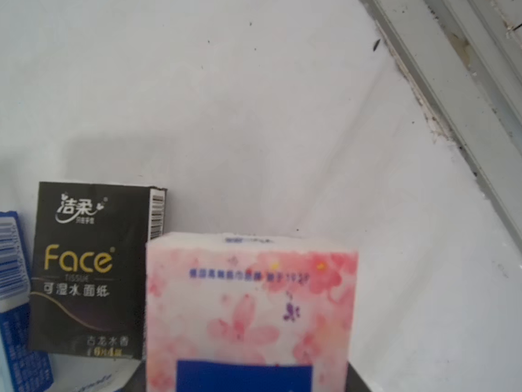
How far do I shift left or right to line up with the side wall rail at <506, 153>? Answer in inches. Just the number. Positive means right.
4.7
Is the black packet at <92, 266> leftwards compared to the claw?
Yes.
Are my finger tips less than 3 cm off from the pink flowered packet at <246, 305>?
No.
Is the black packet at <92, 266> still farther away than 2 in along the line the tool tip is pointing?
No.
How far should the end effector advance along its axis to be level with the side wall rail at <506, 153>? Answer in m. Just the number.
0.074
